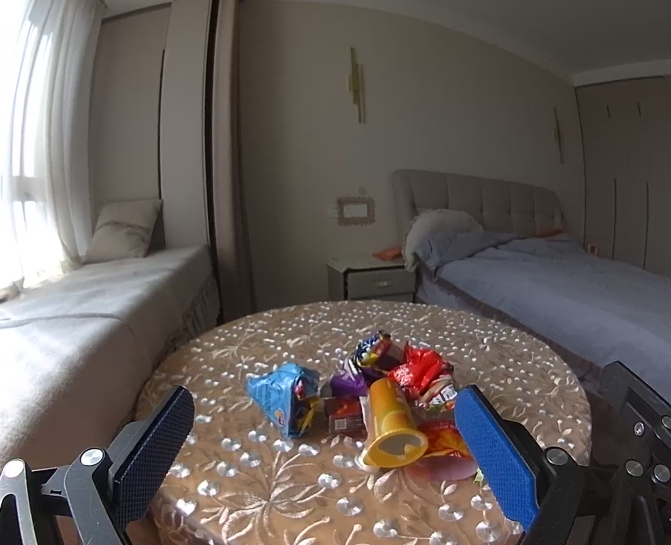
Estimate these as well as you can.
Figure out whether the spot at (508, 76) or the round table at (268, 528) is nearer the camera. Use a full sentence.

Of the two, the round table at (268, 528) and the spot at (508, 76), the one nearest the camera is the round table at (268, 528).

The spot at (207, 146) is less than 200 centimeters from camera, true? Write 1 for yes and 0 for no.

1

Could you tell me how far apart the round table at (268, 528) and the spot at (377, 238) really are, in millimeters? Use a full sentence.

The 3D distance between the round table at (268, 528) and the spot at (377, 238) comes to 2151 millimeters.

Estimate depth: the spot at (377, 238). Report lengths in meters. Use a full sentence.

Along the camera's viewing axis, the spot at (377, 238) is 2.282 meters out.

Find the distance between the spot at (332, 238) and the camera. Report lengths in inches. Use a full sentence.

Measured from the camera, the spot at (332, 238) is 86.4 inches away.

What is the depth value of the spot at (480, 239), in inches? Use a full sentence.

From the viewpoint of this photo, the spot at (480, 239) is 75.0 inches away.

